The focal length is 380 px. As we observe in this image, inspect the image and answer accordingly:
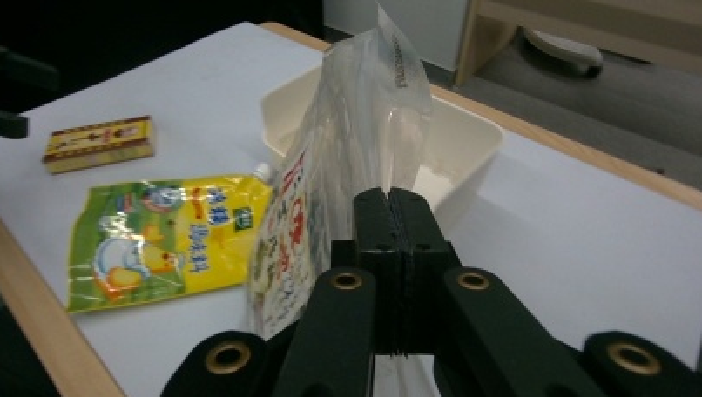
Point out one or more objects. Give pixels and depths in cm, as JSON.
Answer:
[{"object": "tray", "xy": [478, 138], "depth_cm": 38.6}]

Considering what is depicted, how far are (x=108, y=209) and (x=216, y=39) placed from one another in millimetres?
438

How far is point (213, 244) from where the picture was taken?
1.253 feet

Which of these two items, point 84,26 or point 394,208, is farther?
point 84,26

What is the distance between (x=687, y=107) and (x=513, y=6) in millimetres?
891

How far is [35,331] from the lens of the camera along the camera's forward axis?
343 millimetres

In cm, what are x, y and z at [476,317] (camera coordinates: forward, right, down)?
(6.0, 2.0, 1.9)

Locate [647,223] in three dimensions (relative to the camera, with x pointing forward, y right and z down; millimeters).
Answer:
(398, 315, 27)

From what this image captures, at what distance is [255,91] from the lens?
58.0 centimetres

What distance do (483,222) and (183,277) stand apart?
0.31m

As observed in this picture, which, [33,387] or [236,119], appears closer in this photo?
[33,387]

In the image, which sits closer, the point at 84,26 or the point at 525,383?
the point at 525,383

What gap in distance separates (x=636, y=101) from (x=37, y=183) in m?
1.99

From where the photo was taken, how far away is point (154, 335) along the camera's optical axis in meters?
0.33

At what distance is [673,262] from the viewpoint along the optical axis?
36.7cm

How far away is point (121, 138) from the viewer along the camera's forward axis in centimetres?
47.1

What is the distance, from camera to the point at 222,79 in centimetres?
60.5

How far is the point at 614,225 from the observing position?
0.40 metres
